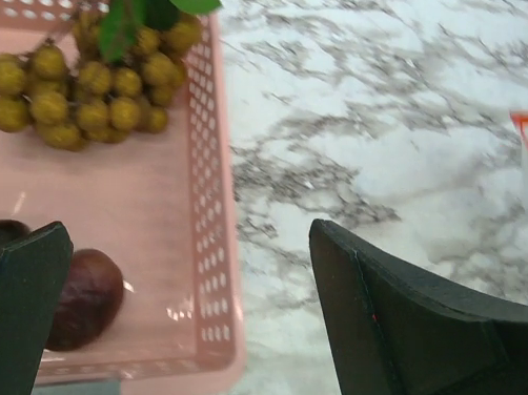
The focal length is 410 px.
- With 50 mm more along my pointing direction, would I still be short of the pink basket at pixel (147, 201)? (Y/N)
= Y.
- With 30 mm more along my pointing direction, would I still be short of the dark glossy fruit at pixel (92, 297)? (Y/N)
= N.
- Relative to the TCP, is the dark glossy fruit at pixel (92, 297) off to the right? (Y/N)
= N.
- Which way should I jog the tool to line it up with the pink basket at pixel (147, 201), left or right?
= left
